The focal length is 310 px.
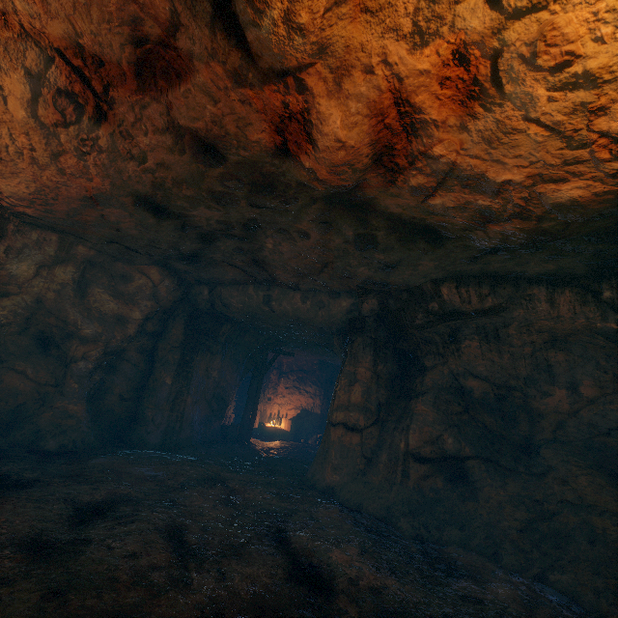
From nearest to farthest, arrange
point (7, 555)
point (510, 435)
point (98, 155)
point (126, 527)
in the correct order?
point (7, 555) < point (126, 527) < point (98, 155) < point (510, 435)

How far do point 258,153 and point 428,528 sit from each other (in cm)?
730

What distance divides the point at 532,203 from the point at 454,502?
624 centimetres

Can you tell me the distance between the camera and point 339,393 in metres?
8.16

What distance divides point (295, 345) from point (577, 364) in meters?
10.2

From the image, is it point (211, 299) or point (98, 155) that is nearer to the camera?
point (98, 155)

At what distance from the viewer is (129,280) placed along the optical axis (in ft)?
28.7

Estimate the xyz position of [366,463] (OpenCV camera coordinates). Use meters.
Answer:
(1.37, 3.70, 7.38)

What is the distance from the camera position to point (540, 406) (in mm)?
6852

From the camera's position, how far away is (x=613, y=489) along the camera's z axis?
5.15 metres

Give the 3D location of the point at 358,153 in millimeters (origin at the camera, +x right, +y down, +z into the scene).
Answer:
(547, -1715, 3398)

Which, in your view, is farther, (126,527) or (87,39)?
(126,527)

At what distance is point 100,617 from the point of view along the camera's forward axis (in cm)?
240

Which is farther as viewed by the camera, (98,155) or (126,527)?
(98,155)

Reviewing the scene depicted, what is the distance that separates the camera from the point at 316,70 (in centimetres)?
275

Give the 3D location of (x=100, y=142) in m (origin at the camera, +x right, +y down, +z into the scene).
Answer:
(-2.81, -2.25, 4.18)

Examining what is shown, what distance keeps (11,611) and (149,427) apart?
7609mm

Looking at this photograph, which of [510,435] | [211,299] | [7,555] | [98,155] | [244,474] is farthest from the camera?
[211,299]

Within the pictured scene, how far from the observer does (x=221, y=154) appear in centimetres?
398

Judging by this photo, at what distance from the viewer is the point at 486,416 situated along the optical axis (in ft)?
24.1

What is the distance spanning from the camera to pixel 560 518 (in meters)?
5.39

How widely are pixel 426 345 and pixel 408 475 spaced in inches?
122

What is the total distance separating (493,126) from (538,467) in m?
6.69
